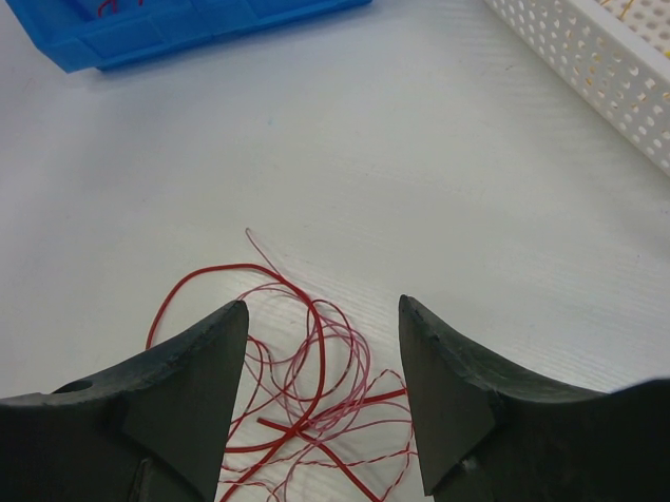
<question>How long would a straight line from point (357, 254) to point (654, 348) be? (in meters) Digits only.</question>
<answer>0.183</answer>
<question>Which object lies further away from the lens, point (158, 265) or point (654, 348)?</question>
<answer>point (158, 265)</answer>
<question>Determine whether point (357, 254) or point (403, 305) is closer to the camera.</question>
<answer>point (403, 305)</answer>
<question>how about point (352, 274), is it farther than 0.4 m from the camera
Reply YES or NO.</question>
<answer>NO</answer>
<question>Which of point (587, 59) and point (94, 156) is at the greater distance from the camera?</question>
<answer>point (94, 156)</answer>
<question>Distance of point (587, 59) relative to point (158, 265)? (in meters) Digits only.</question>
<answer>0.322</answer>
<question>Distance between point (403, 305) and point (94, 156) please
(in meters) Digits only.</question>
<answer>0.354</answer>
